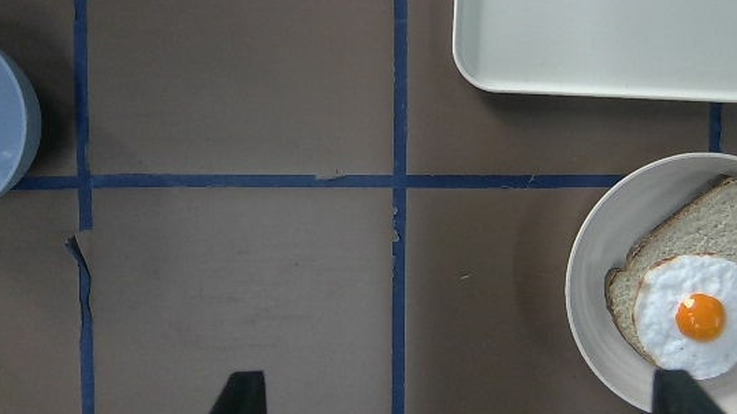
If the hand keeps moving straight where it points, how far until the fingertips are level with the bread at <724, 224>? 304mm.
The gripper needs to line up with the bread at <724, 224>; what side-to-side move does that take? Right by 219mm.
